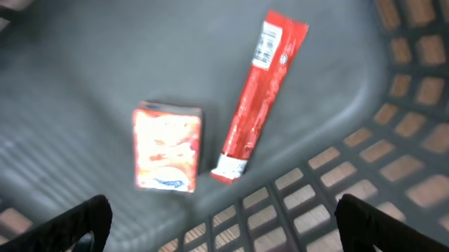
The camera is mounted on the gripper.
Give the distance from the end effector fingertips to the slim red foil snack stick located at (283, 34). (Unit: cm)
14.6 cm

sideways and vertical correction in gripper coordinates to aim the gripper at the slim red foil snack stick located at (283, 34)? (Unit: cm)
4.7 cm right; 5.8 cm up

